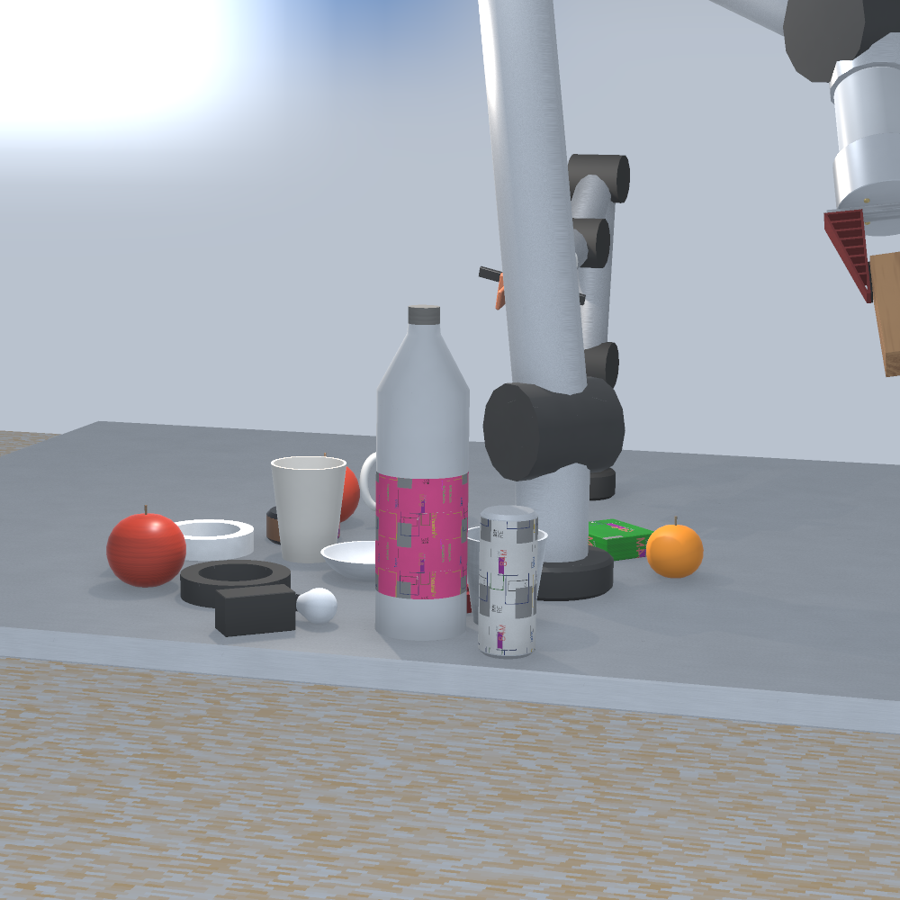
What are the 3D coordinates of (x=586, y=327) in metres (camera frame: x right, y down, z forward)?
(0.174, -0.157, 2.456)

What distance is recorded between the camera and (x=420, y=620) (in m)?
1.809

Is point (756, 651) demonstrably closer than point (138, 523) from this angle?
Yes

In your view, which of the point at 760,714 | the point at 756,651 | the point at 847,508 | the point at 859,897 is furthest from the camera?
the point at 859,897

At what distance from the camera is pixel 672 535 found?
204.5 centimetres

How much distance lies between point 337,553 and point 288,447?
0.770m

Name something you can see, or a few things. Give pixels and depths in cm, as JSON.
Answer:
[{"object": "box", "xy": [255, 610], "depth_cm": 182.2}]

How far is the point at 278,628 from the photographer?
183.4 centimetres

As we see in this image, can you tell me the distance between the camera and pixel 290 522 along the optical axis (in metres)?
2.107

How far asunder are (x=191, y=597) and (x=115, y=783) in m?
1.590

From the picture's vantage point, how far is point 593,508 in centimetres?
243.2

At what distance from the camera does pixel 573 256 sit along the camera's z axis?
198.0 centimetres

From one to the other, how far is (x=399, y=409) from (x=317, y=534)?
1.200ft

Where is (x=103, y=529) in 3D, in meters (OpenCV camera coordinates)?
(-0.408, 0.094, 2.270)

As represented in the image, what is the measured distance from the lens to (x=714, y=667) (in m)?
1.738

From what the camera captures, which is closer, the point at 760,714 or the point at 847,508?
the point at 760,714

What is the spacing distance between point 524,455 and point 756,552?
1.267 ft

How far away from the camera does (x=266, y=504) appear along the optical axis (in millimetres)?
2427
